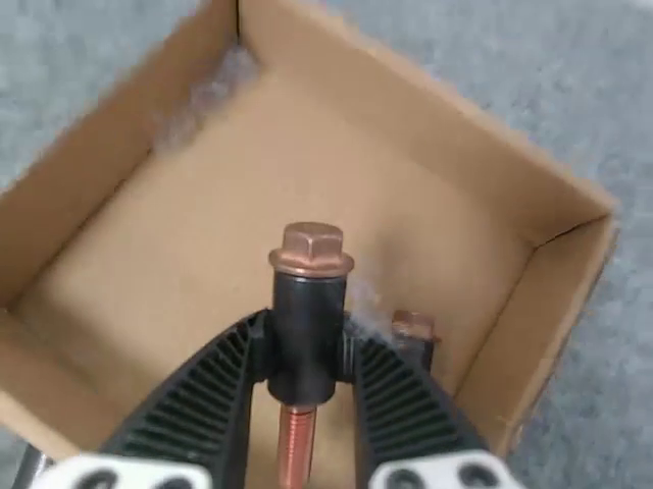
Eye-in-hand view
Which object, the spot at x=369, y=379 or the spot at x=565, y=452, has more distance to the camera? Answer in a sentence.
That would be the spot at x=565, y=452.
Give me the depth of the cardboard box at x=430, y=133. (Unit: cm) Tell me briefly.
21 centimeters.
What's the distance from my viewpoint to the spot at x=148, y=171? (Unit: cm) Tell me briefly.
22 centimeters.
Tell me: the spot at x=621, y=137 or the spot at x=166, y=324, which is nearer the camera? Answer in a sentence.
The spot at x=166, y=324 is closest.
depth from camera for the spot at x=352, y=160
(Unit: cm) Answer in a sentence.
It's 23 centimeters away.
